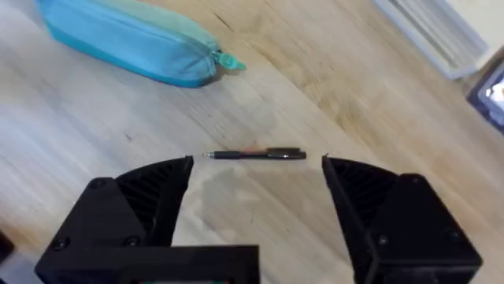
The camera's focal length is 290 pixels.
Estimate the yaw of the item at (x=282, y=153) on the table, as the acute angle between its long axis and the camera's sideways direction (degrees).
0
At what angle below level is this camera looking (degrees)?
85
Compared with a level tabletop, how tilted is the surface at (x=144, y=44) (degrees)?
65
